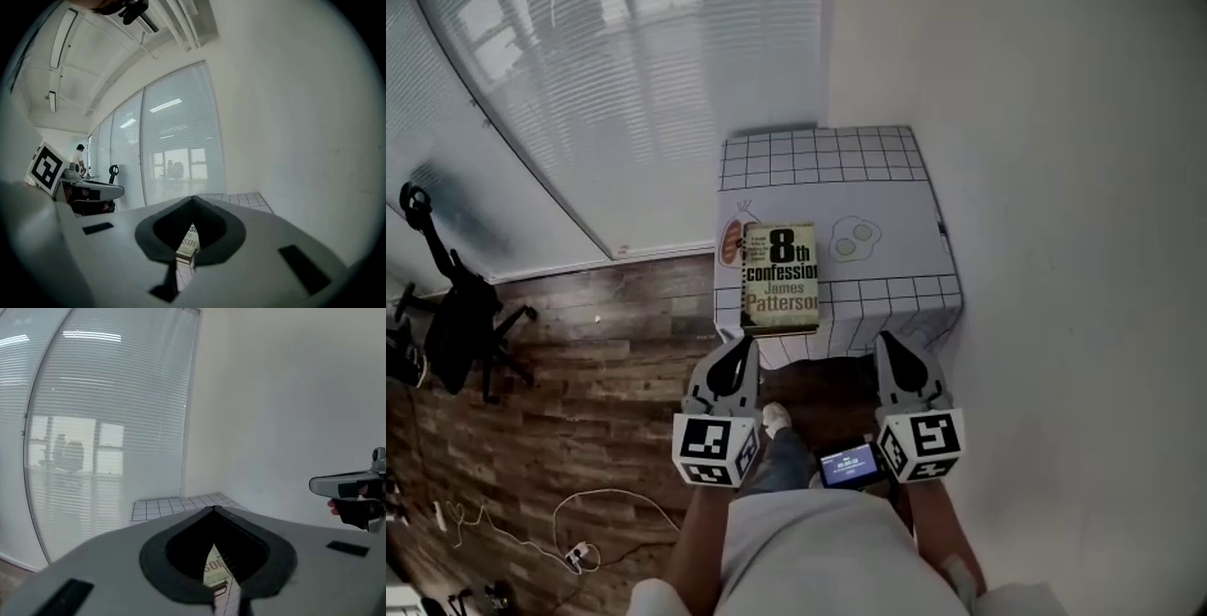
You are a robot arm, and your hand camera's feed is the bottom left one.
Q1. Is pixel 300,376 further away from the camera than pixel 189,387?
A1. No

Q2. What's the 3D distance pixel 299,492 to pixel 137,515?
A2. 29.1 in

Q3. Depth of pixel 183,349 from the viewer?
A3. 28.5 in

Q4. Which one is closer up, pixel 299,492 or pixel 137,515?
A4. Pixel 299,492

